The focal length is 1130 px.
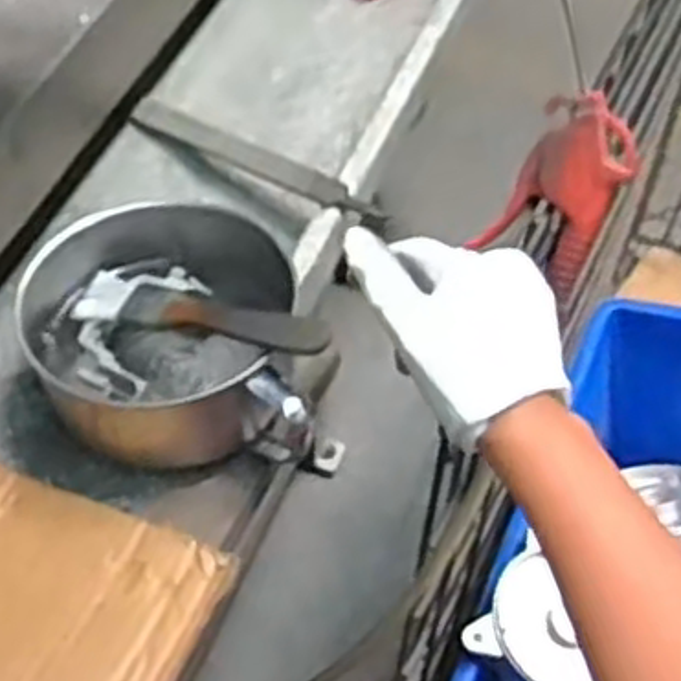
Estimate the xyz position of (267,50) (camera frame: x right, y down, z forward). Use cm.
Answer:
(-6.4, -25.0, 101.1)

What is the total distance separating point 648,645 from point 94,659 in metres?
0.261

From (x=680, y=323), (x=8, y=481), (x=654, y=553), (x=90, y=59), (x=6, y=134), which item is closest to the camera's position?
(x=654, y=553)

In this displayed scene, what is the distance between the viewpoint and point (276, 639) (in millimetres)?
1482

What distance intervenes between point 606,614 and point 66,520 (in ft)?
0.928

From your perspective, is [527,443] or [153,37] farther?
[153,37]

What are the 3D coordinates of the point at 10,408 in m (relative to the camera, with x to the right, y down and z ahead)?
(-0.192, 0.040, 0.654)

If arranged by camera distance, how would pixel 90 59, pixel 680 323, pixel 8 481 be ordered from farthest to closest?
1. pixel 680 323
2. pixel 90 59
3. pixel 8 481

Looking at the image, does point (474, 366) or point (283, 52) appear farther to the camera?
point (283, 52)

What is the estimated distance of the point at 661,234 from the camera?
174.0 cm

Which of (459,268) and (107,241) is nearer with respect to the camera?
(459,268)

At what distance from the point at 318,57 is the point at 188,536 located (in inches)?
21.23

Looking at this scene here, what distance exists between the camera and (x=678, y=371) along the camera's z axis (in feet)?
4.435

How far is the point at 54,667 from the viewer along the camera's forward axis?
0.536m

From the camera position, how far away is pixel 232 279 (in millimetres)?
656

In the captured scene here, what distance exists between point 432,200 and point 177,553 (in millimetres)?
2032

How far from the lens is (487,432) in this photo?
1.771 feet

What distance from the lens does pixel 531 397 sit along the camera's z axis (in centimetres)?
55.3

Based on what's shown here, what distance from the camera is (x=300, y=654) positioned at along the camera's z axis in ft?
4.636

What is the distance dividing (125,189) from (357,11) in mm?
291

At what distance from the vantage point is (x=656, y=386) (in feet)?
4.575

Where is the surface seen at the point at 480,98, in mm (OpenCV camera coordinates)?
(291, -502, 2426)

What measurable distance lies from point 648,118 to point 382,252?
118.4 cm
